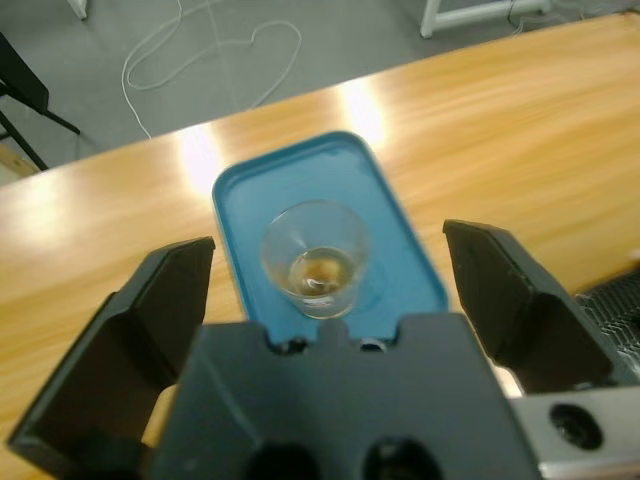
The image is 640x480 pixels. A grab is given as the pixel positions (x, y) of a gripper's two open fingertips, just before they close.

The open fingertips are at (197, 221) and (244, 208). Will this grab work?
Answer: Yes

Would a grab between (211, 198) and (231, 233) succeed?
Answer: No

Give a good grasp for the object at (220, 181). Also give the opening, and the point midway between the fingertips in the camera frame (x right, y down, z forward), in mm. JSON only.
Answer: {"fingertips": [[271, 143], [287, 173]], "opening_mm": 47, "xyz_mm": [-52, -111, 325]}

